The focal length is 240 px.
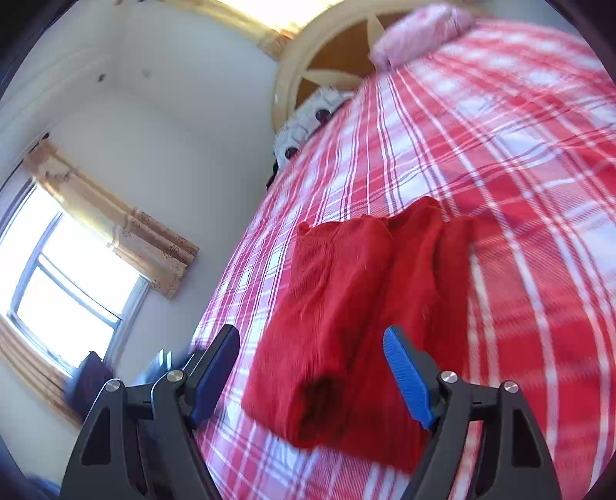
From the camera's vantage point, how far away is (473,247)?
17.6 centimetres

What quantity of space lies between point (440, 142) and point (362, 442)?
0.390 metres

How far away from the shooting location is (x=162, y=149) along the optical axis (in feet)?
5.237

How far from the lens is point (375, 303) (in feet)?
0.644

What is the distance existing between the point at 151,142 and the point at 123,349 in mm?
1702

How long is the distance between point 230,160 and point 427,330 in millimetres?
2342

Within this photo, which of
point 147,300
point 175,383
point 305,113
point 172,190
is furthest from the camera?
point 172,190

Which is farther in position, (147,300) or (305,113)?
(147,300)

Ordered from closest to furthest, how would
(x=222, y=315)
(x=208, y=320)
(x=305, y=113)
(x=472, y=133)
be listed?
(x=472, y=133), (x=222, y=315), (x=208, y=320), (x=305, y=113)

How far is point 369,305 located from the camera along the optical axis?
192mm

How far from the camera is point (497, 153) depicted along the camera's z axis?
7.40 inches

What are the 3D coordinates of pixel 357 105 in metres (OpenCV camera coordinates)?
(0.199, -0.674, 0.823)

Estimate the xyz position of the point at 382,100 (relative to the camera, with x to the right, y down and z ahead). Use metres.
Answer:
(0.239, -0.549, 0.623)

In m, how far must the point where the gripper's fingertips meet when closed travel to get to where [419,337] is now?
0.078

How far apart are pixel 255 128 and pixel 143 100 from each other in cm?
137.3

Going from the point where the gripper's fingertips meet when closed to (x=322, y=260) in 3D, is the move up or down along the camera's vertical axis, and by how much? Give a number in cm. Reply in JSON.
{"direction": "up", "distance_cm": 4.1}

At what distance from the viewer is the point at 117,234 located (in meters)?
1.174

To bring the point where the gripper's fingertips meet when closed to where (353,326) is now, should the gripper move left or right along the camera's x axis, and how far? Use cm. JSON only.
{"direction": "right", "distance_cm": 3.3}

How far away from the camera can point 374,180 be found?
38.2 centimetres

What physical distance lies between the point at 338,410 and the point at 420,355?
4.80 inches

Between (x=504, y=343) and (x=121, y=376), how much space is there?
5.926 feet

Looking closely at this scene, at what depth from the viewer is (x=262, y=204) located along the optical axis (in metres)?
1.059

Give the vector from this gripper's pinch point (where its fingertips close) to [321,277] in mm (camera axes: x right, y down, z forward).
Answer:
(11, -23, 125)

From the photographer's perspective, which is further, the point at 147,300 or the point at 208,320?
the point at 147,300

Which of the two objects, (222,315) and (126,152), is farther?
(126,152)

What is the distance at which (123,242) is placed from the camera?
1205 mm

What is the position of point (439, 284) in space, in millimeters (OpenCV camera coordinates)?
(104, 16, 170)
